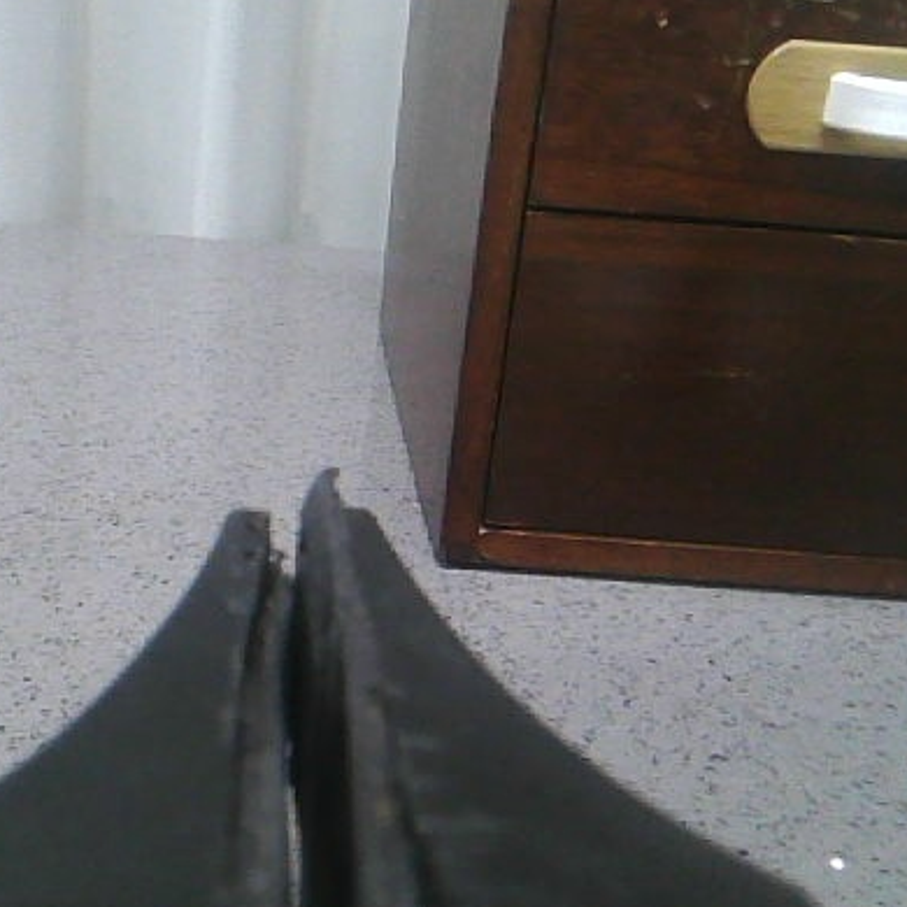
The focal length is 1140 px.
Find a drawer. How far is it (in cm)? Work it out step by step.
Position in the image: (770, 389)
Edge pixels: (764, 548), (788, 230)
Size in pixels = √((788 − 764)² + (548 − 230)²) = 319 px
Actual size ≈ 10.0 cm
Distance from the camera = focal length × actual size ÷ size in pixels = 1140 × 10.0 ÷ 319 = 35.7 cm
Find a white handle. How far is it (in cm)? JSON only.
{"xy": [863, 105], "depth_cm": 29.3}
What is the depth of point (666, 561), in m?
0.355
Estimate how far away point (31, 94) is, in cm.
73.7
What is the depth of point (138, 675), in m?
0.086
